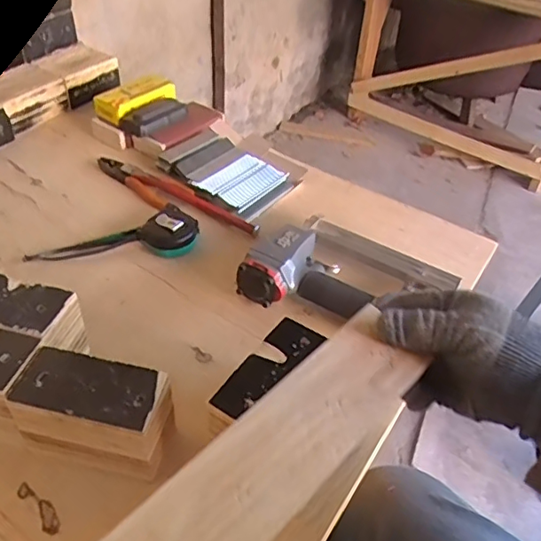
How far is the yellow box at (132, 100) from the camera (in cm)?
89.7
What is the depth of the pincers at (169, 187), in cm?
78.5
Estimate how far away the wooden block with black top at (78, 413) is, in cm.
48.3
